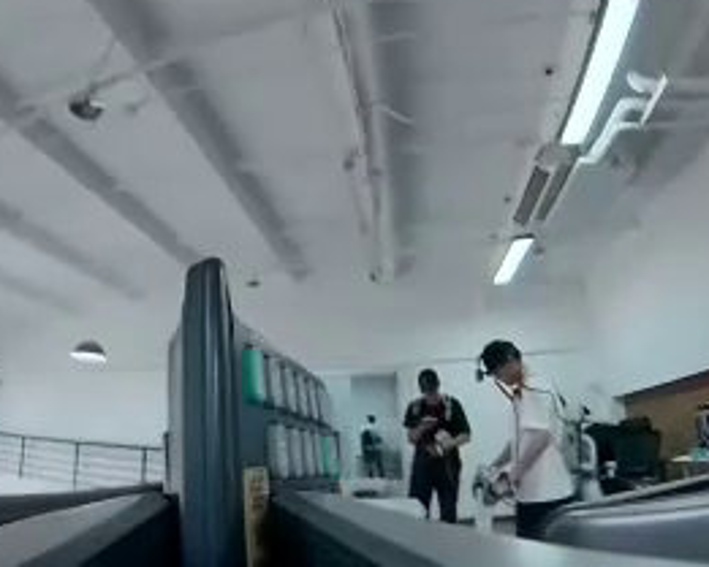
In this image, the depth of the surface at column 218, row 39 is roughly one hundred ninety-four centimetres.
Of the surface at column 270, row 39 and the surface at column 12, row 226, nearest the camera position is the surface at column 270, row 39.
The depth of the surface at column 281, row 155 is three hundred eighty-one centimetres.
